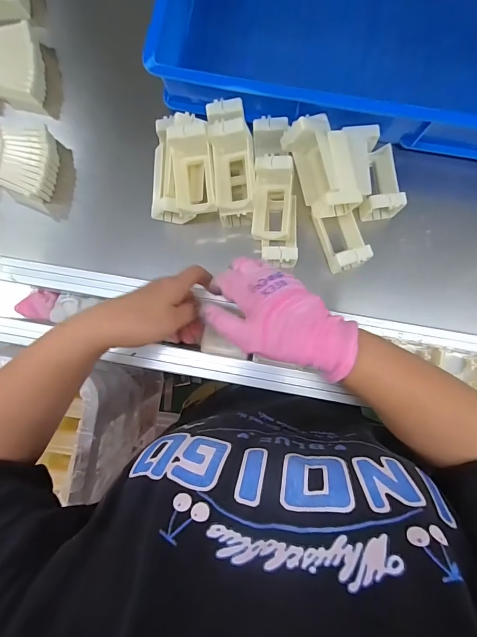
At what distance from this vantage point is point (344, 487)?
23.4 cm

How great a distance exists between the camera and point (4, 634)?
0.528 ft

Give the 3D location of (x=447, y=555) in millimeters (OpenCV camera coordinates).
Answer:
(116, 131, 193)

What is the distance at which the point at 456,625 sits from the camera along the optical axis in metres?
0.165

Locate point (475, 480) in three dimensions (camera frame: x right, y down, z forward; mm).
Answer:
(181, 123, 264)

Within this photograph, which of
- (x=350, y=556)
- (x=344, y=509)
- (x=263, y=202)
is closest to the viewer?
(x=350, y=556)

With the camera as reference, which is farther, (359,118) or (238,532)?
(359,118)

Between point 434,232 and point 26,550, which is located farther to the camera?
point 434,232

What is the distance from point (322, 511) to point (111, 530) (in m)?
0.133

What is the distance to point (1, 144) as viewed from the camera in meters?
0.528

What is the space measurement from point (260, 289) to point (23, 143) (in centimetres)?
48.2

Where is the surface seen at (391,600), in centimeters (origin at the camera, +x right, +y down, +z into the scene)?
(7.8, 14.4, 17.8)

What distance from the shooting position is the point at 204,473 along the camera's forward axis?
246 millimetres

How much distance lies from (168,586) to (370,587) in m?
0.108

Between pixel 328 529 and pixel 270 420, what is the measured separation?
0.123 m

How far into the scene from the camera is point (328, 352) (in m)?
0.278

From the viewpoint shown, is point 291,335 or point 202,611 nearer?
point 202,611

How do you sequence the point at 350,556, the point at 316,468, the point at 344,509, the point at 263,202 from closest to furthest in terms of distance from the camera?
the point at 350,556 < the point at 344,509 < the point at 316,468 < the point at 263,202

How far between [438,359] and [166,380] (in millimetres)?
952

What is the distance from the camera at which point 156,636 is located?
167mm

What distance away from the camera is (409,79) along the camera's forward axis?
0.570 m

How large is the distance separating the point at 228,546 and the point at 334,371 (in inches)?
5.63

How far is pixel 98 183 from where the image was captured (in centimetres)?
178.4
